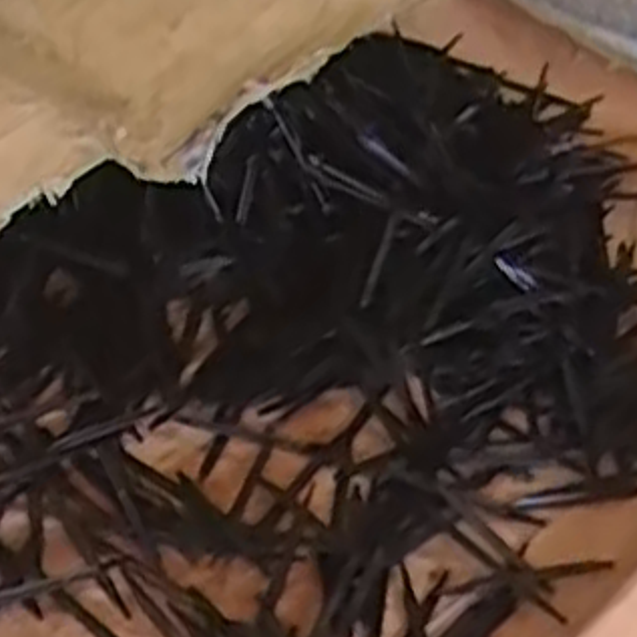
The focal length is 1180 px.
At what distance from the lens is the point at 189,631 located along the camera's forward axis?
0.576 m

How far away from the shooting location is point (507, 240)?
30.07 inches

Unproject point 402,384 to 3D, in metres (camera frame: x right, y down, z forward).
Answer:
(0.050, 0.039, 0.717)

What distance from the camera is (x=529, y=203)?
0.791 meters

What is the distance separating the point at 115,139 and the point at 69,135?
0.112 ft

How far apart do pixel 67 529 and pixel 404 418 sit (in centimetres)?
20.8

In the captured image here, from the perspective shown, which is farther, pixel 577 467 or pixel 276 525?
pixel 577 467

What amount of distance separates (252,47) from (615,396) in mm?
302

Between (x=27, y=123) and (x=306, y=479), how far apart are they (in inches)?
9.76

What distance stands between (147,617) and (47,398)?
0.482 feet

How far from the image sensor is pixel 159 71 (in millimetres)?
733

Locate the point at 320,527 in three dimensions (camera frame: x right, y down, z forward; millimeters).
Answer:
(0, 108, 624)

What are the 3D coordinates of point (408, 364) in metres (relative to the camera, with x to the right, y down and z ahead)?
(0.054, 0.027, 0.721)

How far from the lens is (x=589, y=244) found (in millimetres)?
802

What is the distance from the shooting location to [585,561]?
63.2 cm

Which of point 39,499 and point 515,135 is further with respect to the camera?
point 515,135

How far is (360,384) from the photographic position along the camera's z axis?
2.335 ft

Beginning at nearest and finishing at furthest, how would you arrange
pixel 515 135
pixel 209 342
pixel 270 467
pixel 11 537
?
1. pixel 11 537
2. pixel 270 467
3. pixel 209 342
4. pixel 515 135

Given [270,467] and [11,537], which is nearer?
[11,537]

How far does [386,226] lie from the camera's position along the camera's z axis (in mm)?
752

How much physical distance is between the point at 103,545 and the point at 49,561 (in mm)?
28

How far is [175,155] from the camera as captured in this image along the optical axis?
70.1cm

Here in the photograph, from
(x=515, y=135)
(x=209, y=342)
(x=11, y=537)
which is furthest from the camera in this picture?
(x=515, y=135)
